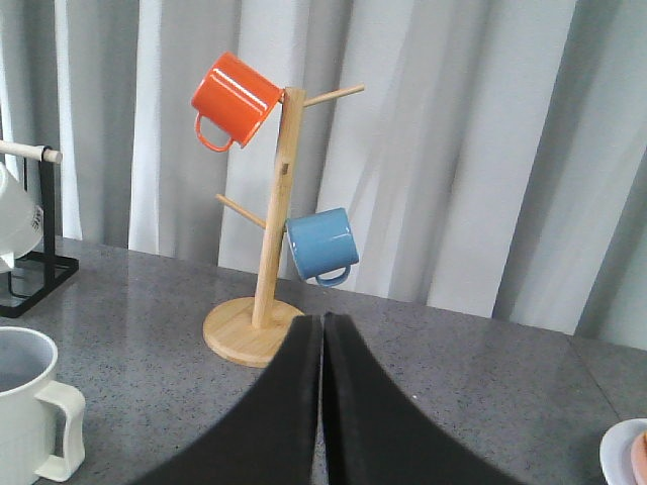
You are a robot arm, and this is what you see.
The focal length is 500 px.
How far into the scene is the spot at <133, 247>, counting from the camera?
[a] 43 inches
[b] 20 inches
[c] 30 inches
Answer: [c] 30 inches
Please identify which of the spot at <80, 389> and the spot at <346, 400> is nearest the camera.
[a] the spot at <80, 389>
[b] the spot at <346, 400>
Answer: [b] the spot at <346, 400>
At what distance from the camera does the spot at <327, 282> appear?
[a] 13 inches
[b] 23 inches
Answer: [b] 23 inches
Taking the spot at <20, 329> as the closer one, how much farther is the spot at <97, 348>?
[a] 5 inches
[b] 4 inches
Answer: [a] 5 inches
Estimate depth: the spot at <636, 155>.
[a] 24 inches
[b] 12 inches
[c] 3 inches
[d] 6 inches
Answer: [a] 24 inches
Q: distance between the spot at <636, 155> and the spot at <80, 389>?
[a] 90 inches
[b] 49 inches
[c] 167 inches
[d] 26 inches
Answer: [d] 26 inches
